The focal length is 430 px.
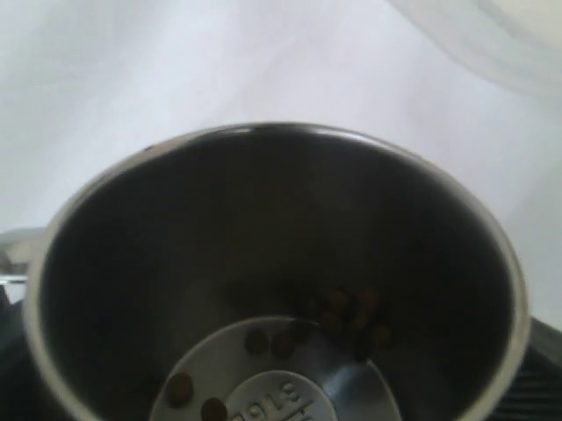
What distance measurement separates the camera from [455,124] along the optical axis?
1.070 ft

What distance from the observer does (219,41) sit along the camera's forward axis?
1.049ft

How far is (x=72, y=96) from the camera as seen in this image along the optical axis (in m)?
0.32

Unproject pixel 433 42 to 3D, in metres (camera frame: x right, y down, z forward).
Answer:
(0.116, -0.112, 0.328)

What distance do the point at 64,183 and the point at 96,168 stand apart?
0.03 metres

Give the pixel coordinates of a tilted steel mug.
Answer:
(264, 264)

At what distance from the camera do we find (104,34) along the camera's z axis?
12.46 inches

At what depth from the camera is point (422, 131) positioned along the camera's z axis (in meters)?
0.33

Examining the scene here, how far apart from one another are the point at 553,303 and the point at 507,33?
20.6 cm

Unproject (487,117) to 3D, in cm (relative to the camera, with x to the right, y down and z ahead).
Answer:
(15.6, -5.6, 32.7)

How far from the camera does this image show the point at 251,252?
119 mm

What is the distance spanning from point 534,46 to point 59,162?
363 millimetres

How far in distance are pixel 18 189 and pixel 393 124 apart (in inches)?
10.93

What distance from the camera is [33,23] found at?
310 mm

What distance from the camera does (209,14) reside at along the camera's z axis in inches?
12.60
